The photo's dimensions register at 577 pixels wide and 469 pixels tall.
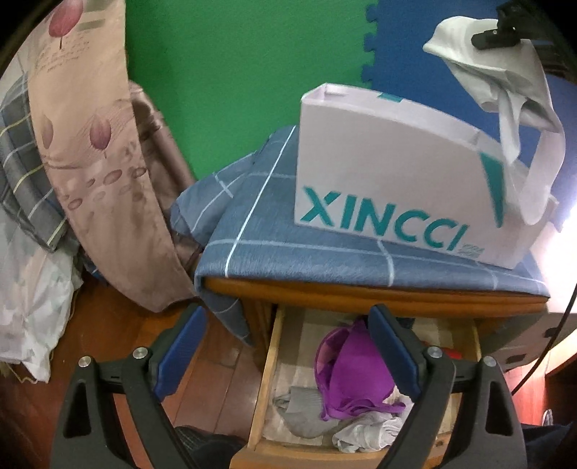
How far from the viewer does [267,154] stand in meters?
0.328

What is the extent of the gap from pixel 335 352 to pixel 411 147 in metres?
0.292

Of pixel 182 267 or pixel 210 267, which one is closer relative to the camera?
pixel 210 267

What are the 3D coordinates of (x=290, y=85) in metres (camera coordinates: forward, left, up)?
(0.400, -0.005, 0.353)

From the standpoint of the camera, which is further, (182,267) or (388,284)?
(182,267)

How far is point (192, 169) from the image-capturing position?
0.570 m

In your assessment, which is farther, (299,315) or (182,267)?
(182,267)

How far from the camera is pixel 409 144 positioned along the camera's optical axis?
13.0cm

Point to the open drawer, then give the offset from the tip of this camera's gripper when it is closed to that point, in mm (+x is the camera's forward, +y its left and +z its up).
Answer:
(267,378), offset (121, 27, -139)

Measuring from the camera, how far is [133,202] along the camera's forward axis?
0.433 metres

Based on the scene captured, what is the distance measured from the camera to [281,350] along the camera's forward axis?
344mm

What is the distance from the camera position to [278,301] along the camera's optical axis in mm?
182

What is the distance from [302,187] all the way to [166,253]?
45.3cm

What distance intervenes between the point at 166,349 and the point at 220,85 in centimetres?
55.8

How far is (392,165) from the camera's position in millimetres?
146

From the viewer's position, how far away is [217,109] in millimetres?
457

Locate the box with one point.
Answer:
(390, 173)

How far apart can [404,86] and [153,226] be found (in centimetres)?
66.5

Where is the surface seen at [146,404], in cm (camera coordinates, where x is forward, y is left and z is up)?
(4.2, 4.1, -4.7)
